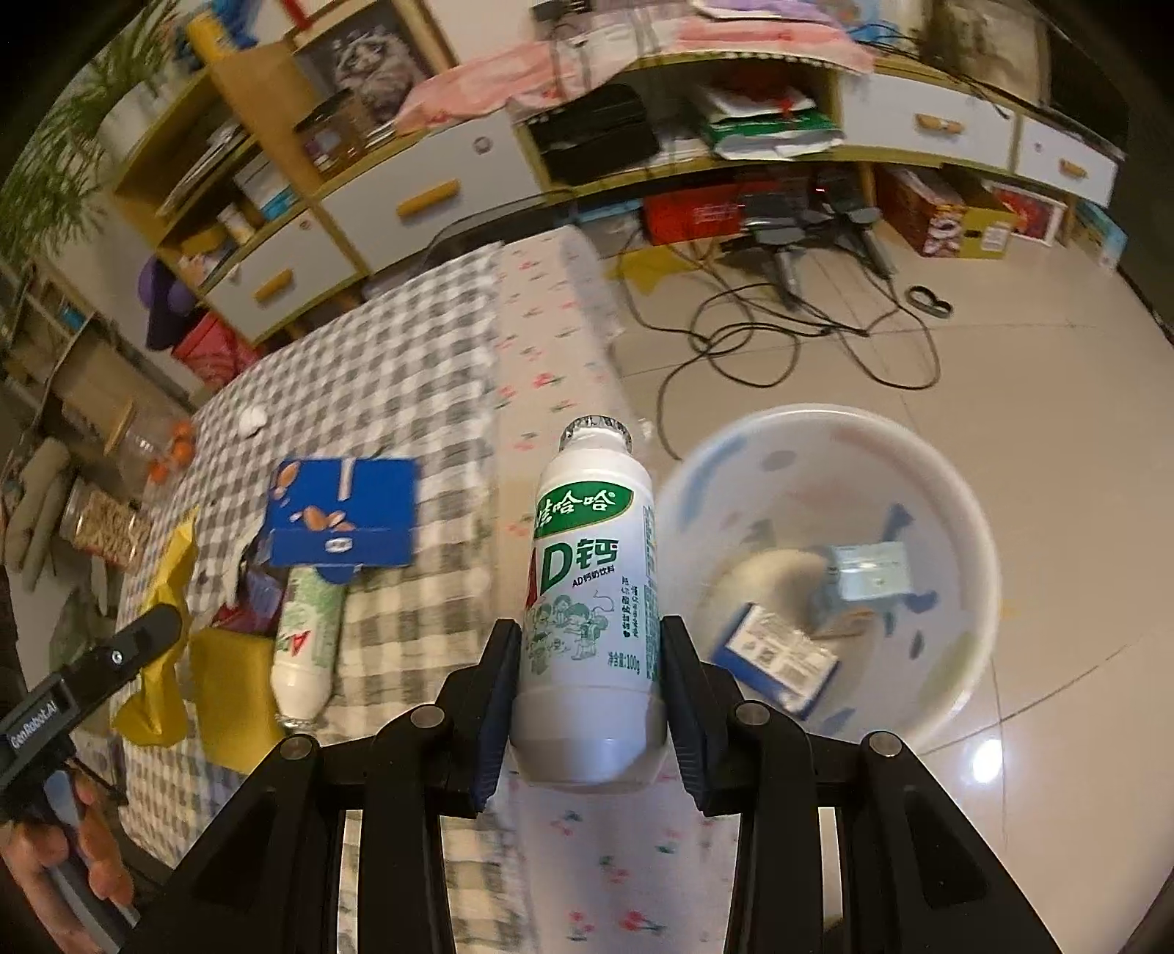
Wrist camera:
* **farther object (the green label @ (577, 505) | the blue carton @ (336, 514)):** the blue carton
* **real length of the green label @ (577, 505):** 28 mm
